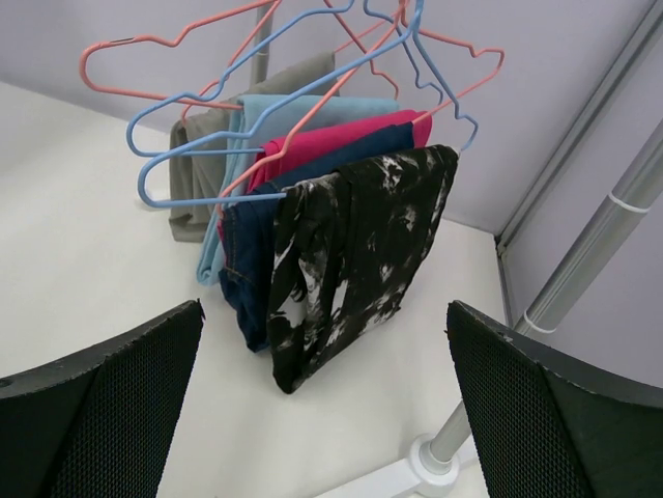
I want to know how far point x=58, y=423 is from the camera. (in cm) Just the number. 7.2
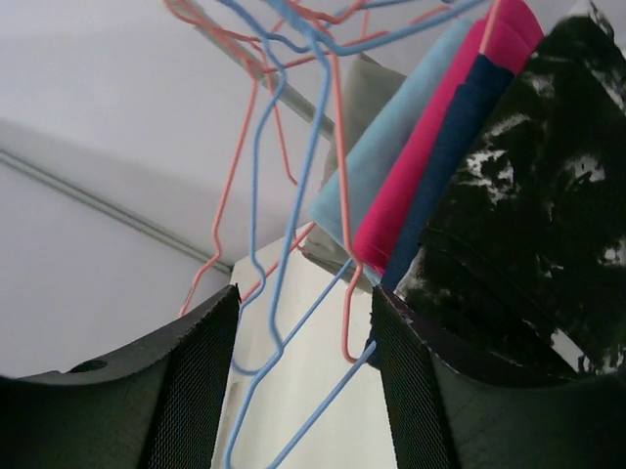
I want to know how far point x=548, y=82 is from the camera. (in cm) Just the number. 23.0
